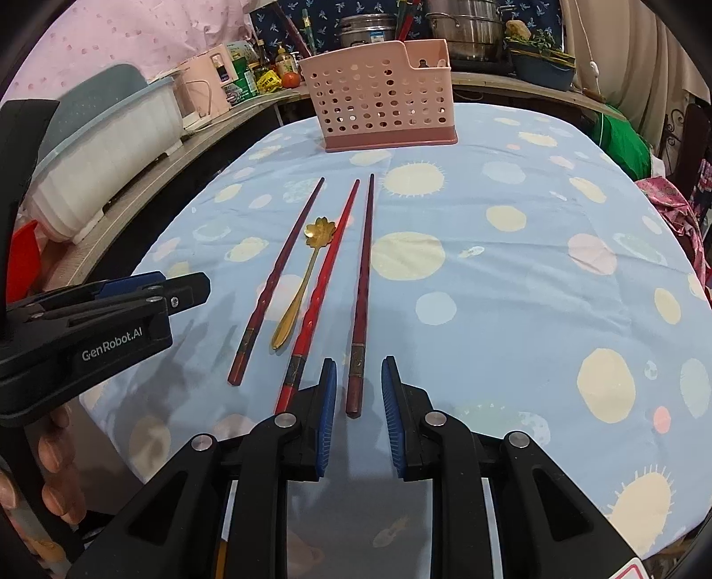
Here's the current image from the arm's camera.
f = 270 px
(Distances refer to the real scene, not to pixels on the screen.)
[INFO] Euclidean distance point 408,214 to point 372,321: 0.106 m.
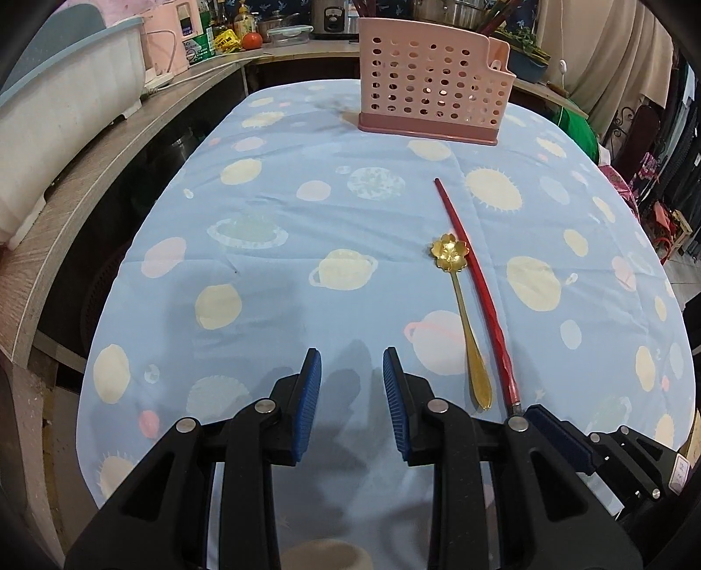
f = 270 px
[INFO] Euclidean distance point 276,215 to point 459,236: 0.146 m.
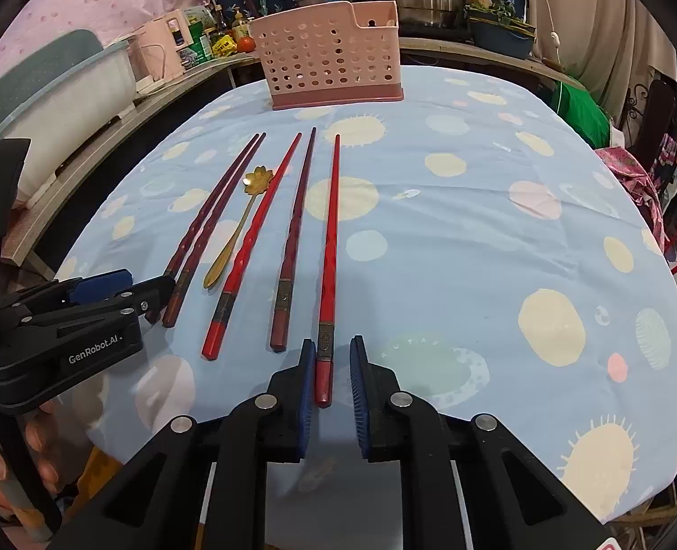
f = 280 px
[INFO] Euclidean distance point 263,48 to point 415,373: 0.395 m.
